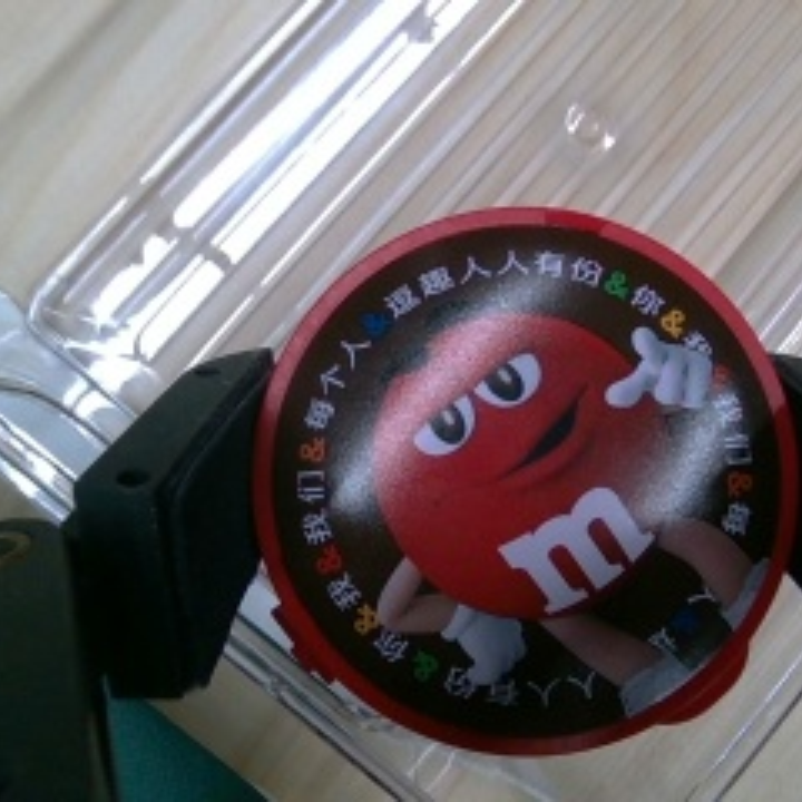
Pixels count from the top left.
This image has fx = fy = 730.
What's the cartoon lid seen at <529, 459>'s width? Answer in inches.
My estimate is 2.6 inches.
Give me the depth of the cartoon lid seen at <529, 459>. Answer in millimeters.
Looks like 86 millimeters.
